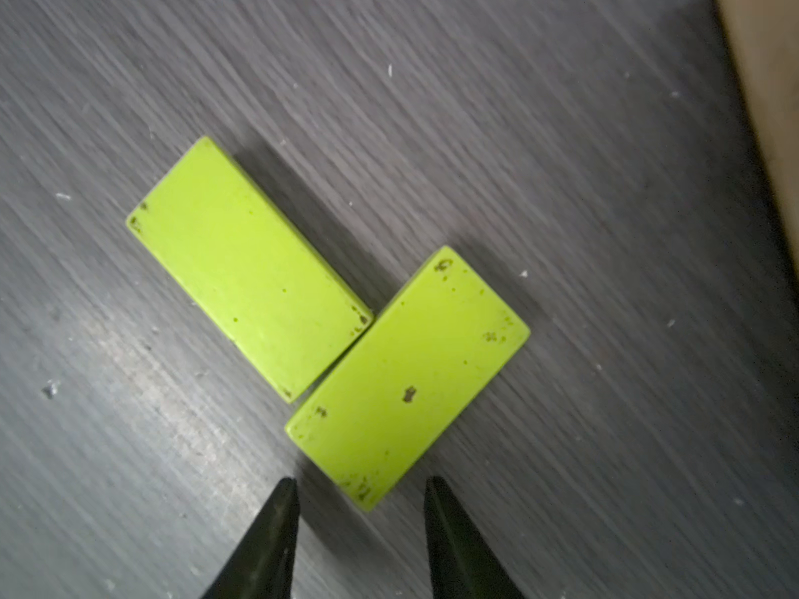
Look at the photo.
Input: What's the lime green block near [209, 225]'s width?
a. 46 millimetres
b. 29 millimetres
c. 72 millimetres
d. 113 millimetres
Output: b
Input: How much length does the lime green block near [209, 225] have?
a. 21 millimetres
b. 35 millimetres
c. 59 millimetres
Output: c
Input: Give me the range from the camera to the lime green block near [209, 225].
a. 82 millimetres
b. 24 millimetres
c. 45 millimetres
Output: a
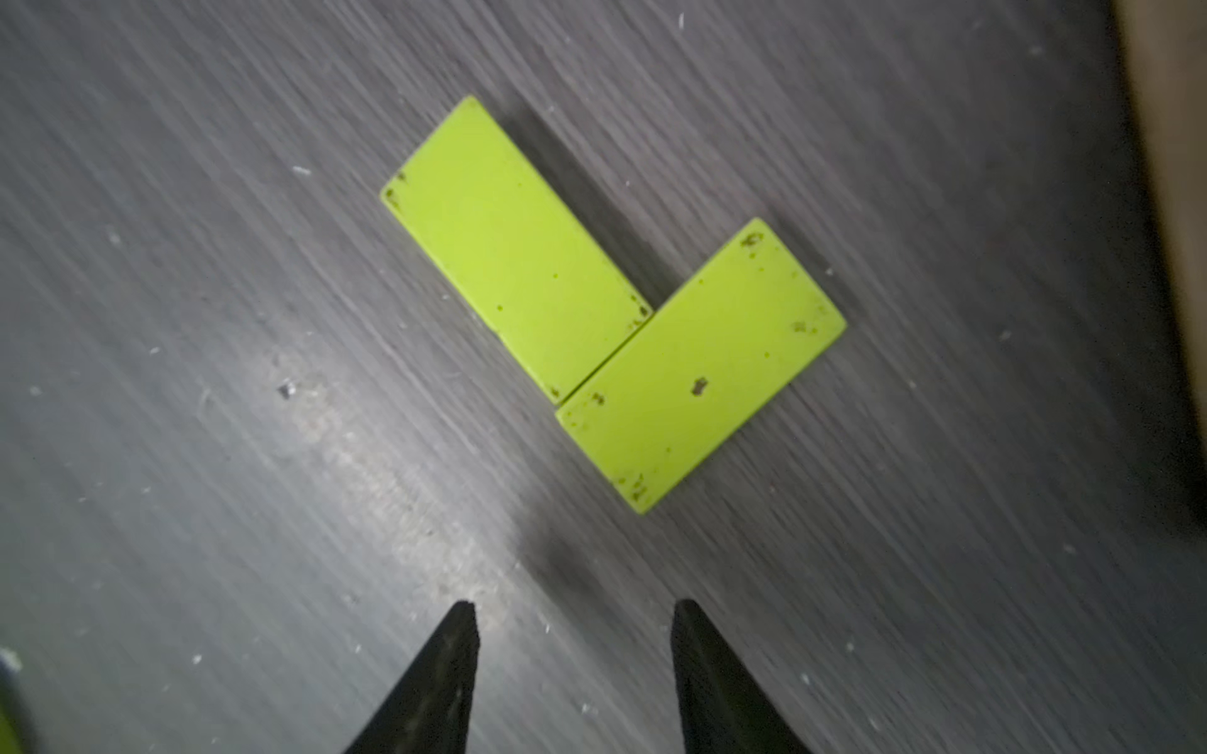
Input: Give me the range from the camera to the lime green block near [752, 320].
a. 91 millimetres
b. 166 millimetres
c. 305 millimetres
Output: a
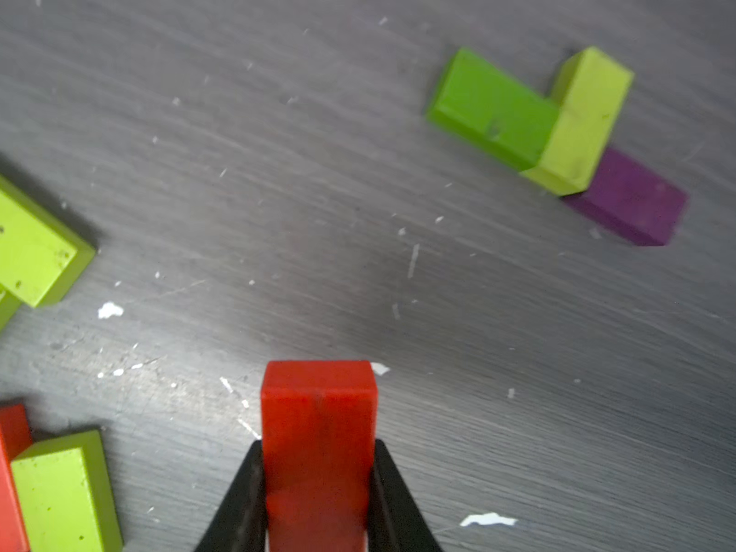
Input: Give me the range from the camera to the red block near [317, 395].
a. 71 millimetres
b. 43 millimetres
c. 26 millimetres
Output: a
